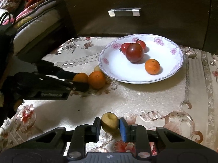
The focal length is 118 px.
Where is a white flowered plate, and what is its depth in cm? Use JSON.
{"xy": [170, 73], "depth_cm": 18.3}
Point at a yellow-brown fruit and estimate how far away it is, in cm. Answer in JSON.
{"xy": [110, 124], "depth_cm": 13.1}
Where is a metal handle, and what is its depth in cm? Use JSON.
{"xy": [124, 12], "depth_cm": 25.8}
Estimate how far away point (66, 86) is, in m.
0.170
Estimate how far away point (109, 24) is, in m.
0.327
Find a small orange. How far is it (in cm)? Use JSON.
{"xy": [152, 66], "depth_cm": 20.7}
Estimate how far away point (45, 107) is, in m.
0.234
